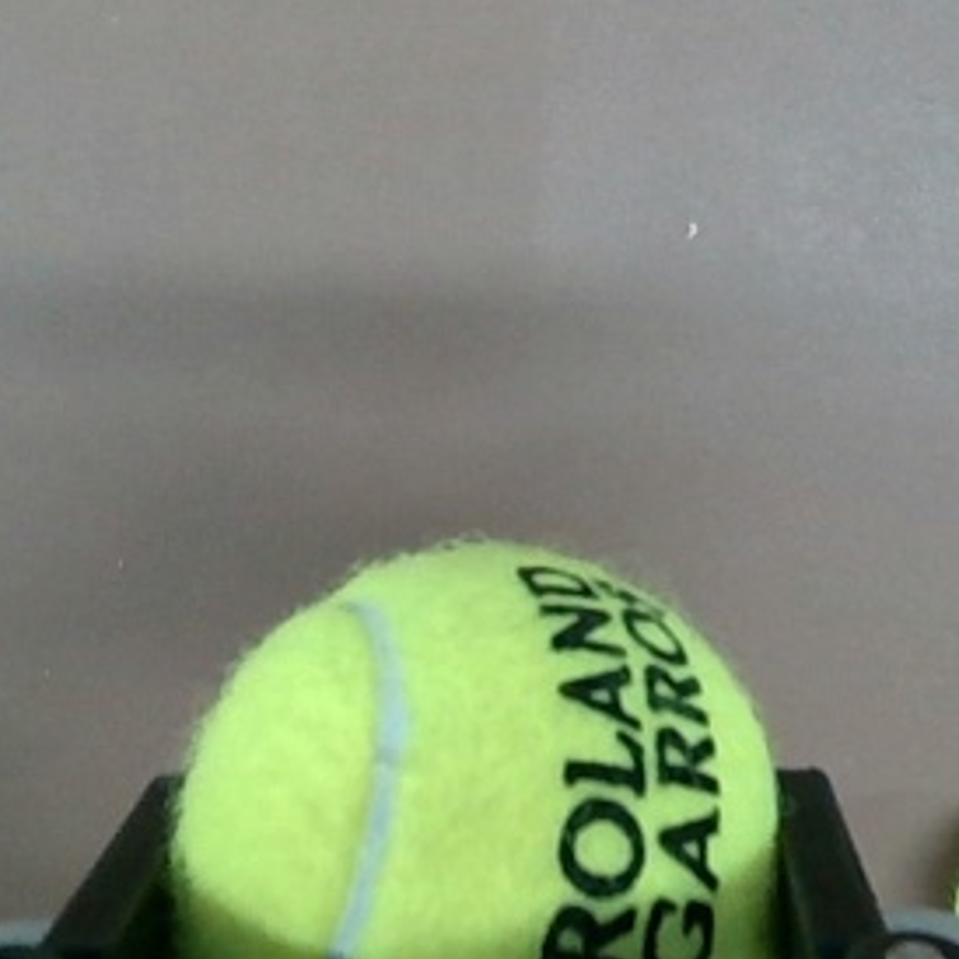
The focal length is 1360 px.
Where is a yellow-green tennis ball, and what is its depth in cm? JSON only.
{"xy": [474, 820], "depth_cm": 11.6}
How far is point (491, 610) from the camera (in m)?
0.134
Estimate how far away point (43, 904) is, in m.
0.481
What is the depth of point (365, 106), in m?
0.453
